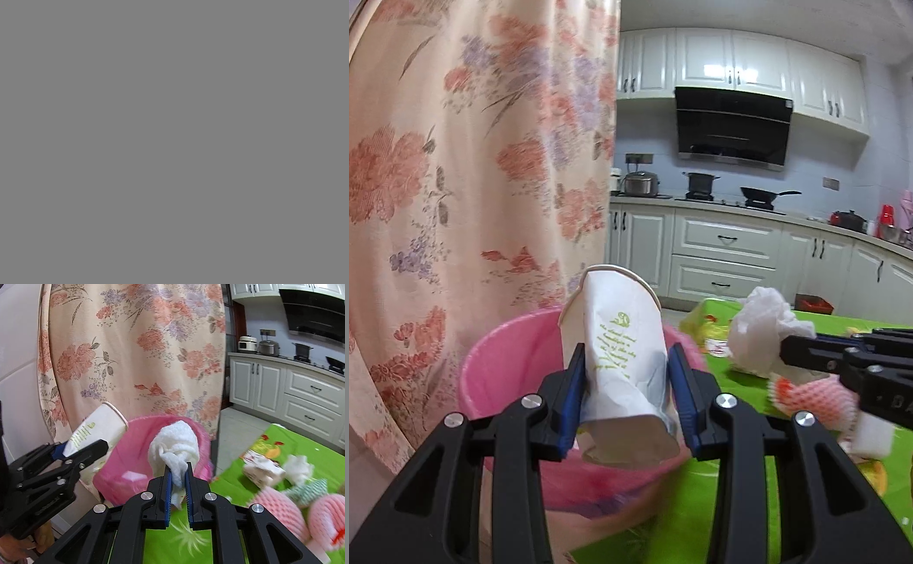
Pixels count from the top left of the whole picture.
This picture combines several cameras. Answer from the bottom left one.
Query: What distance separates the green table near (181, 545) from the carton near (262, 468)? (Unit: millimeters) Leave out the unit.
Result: 188
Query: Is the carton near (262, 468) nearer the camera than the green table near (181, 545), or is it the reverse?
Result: green table
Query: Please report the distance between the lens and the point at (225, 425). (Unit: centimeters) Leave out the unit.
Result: 167.0
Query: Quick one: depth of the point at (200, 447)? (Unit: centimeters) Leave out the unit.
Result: 26.0
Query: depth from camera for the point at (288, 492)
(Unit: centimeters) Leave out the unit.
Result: 18.5
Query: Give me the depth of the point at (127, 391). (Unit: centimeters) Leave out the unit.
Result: 44.7
